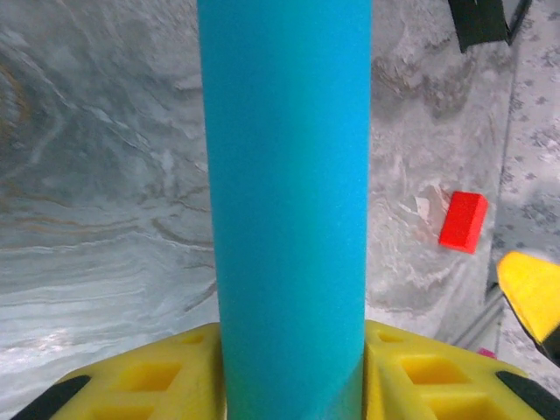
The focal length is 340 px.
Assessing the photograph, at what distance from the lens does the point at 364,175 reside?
64mm

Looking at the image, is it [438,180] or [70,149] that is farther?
[438,180]

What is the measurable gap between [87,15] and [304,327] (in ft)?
0.443

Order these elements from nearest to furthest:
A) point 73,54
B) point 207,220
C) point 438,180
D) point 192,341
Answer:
point 192,341 → point 73,54 → point 207,220 → point 438,180

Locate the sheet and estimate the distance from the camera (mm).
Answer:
(289, 219), 58 mm

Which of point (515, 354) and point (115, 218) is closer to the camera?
point (115, 218)

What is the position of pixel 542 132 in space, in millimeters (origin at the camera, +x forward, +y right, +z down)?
(513, 391, -118)

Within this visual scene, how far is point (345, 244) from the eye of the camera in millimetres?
62

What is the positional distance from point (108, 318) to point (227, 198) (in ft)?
0.394

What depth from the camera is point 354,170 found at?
0.061 meters

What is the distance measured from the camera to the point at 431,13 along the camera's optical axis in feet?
0.936

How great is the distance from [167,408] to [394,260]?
0.282 metres

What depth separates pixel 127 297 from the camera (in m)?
0.152

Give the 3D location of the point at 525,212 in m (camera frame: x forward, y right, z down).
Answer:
(0.540, 0.383, 0.003)

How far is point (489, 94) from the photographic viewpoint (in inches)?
15.83

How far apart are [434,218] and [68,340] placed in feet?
1.073

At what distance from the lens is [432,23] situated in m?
0.289

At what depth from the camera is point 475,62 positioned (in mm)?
361
